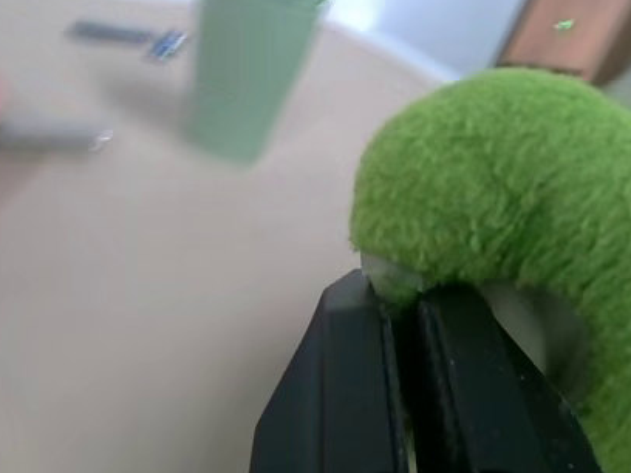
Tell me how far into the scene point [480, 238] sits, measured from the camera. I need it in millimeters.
About 79 mm.
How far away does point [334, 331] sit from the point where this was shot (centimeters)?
About 7.1 cm.
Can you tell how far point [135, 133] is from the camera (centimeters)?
About 37.1 cm.
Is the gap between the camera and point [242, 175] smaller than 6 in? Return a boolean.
False
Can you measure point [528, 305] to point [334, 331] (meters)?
About 0.031 m.
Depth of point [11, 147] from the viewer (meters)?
About 0.312 m.
